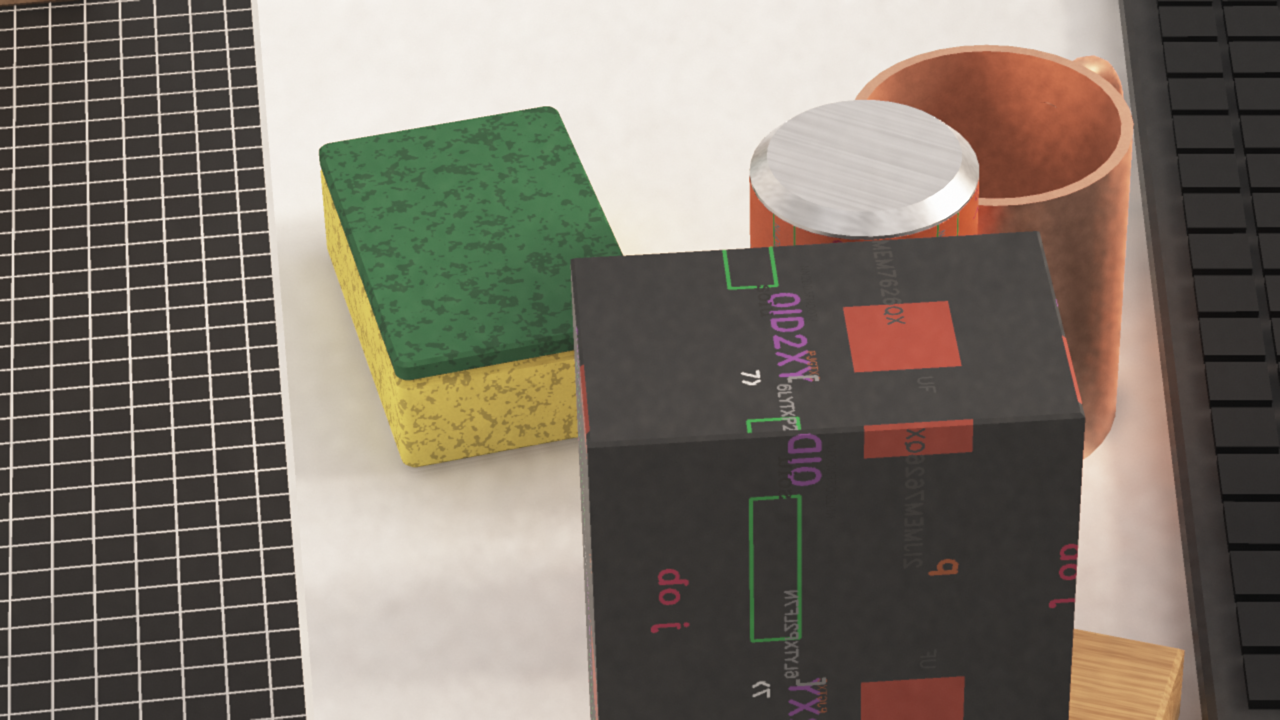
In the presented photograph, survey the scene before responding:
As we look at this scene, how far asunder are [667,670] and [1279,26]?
420 mm

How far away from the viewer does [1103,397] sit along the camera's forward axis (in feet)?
3.42

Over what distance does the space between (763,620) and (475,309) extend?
238 mm

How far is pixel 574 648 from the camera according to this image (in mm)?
995

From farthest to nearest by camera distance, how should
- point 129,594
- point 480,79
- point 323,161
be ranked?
point 129,594, point 480,79, point 323,161

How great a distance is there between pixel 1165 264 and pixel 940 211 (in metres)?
0.19

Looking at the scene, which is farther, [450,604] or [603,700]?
[450,604]

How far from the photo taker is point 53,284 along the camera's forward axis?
2270mm

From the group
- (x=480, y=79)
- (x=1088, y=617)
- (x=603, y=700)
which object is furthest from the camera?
(x=480, y=79)

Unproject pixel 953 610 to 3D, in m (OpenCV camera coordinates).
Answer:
(0.065, 0.052, 0.830)

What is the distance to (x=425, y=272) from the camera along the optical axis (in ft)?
3.48

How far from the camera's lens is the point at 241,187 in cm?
234.1

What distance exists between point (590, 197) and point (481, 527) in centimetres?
10.5

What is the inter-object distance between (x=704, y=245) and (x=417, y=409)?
0.410ft

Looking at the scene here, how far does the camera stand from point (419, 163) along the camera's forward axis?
1.10 meters

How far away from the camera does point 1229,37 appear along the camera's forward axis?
1.17m

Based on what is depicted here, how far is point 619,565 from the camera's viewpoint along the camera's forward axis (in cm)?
81.6

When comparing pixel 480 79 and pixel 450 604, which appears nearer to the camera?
pixel 450 604

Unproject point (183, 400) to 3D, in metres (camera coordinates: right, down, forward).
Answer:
(-0.248, 0.022, 2.183)

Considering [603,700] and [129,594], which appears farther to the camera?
[129,594]

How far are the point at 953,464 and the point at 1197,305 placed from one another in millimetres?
282

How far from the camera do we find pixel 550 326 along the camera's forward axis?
1040mm

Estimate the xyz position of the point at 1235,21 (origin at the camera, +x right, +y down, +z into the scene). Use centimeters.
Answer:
(17.5, -9.9, 117.9)
